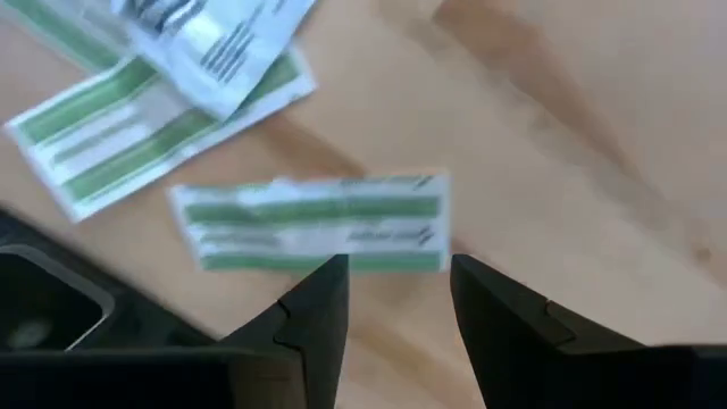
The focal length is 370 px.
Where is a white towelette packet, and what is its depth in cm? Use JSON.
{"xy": [212, 41], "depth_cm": 10.1}
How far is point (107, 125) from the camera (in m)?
0.114
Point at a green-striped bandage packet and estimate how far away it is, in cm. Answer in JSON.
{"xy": [278, 225], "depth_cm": 12.3}
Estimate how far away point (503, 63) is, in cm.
9.7
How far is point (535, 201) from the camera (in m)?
0.109
